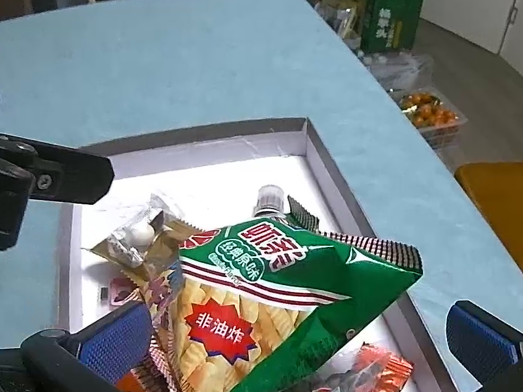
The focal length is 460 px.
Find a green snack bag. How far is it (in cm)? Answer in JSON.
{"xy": [271, 296], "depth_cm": 18.4}
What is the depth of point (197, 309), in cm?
17.5
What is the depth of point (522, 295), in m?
0.291
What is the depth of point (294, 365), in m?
0.185
